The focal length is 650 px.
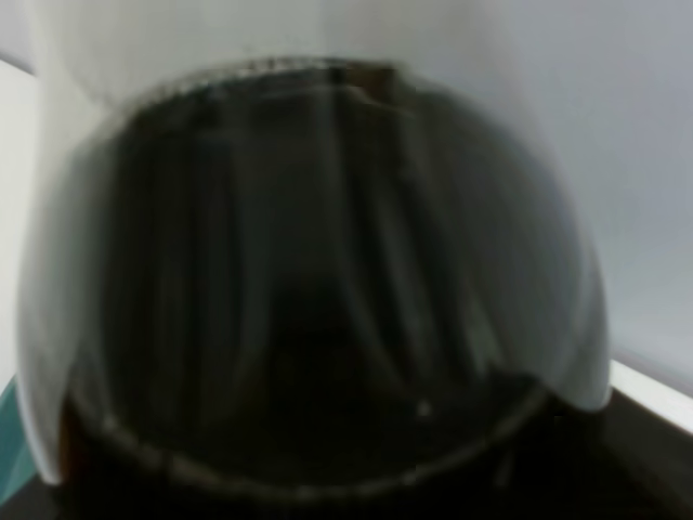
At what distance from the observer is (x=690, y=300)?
0.233m

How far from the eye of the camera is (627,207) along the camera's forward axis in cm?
24.7

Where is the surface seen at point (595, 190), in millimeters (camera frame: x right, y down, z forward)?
(96, -28, 252)

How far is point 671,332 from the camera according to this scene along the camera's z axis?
227mm

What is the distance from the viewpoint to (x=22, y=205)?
243mm

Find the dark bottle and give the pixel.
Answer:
[315,304]

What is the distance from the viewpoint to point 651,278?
238mm

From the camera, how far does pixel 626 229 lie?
24.6 cm

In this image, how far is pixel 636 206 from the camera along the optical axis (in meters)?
0.246

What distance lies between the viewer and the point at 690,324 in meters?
0.228
